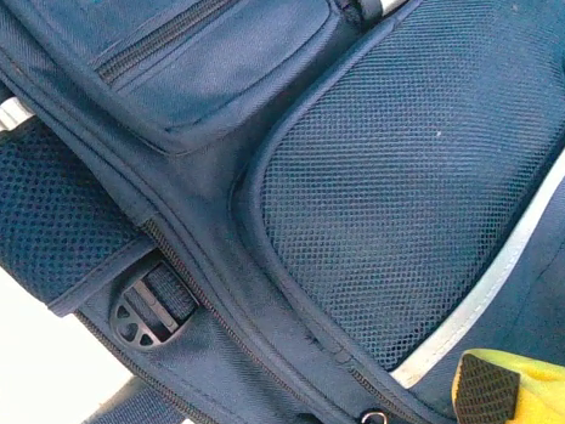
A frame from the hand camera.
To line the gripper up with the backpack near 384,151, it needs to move three inches right.
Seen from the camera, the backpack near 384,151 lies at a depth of eight inches.
